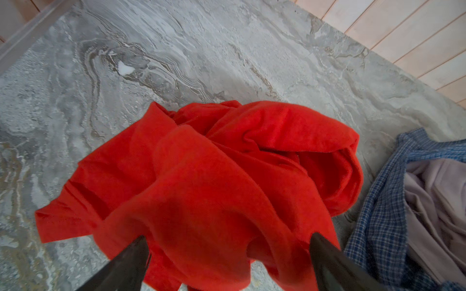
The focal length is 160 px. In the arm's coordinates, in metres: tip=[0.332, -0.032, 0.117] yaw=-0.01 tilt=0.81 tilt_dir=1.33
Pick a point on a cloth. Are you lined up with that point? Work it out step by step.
Cloth: at (376, 249)
Going straight down, the gripper lands at: (205, 224)
Error right in the image ≈ 0.193 m
Error up in the image ≈ -0.026 m
Image right, in the arm's axes = (cos(yaw), sin(yaw)) = (cos(-0.01), sin(-0.01)) = (1.000, -0.010)
Image up, in the arm's axes = (-sin(yaw), cos(yaw)) = (0.010, 1.000)
Move = error right × image right + error up × image up = 0.193 × (1.000, -0.010) + (-0.026) × (0.010, 1.000) = (0.193, -0.028) m
Target = tip + move = (0.332, -0.032) + (0.193, -0.028) = (0.525, -0.060) m
Distance to move = √(0.193² + (-0.028)²) = 0.195 m
Lined up (within 0.02 m)? 0.195 ≥ 0.02, so no
